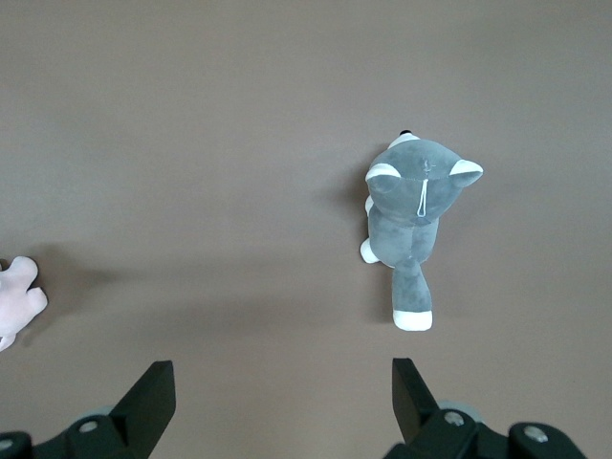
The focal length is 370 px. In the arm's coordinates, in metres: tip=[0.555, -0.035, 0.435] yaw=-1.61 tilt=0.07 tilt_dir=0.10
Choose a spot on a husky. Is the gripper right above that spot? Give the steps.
Husky: at (418, 230)
Spot straight below the gripper: (302, 254)
Offset right in the image ≈ 0.159 m
Offset up in the image ≈ 0.041 m
Image right, in the arm's axes = (cos(yaw), sin(yaw)) = (cos(-1.61), sin(-1.61)) = (-0.039, -0.999)
Image up, in the arm's axes = (-sin(yaw), cos(yaw)) = (0.999, -0.039)
Move = offset right × image right + offset up × image up = 0.159 × (-0.039, -0.999) + 0.041 × (0.999, -0.039) = (0.035, -0.160) m
Target = tip + move = (0.555, -0.035) + (0.035, -0.160) = (0.590, -0.195) m
Distance to move = √(0.035² + (-0.160)²) = 0.164 m
Lined up (within 0.02 m)? 0.164 ≥ 0.02, so no
